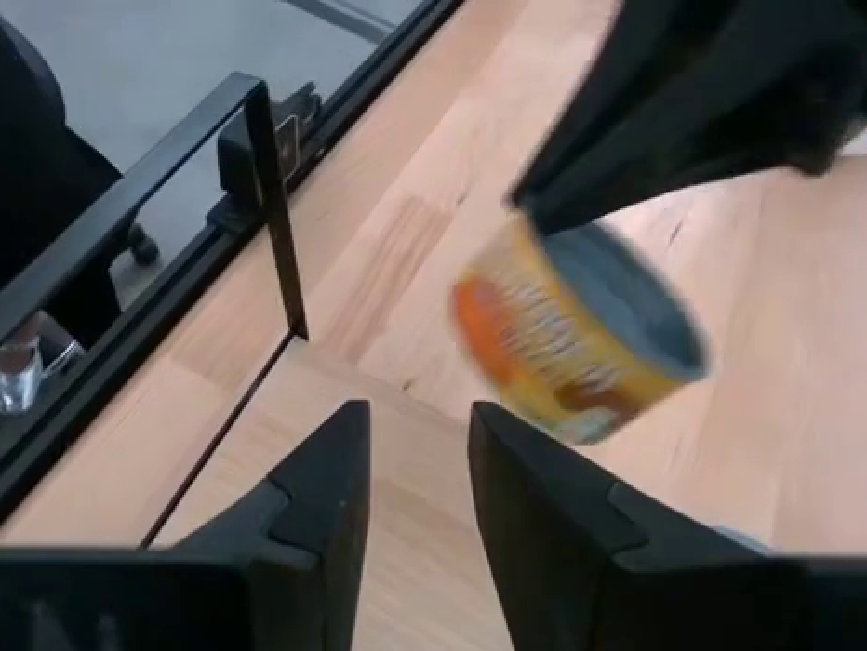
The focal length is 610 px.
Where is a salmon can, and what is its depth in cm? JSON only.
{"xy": [583, 343], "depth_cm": 13.9}
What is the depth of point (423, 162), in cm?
42.3
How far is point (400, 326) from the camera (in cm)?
35.2
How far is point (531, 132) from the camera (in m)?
0.454
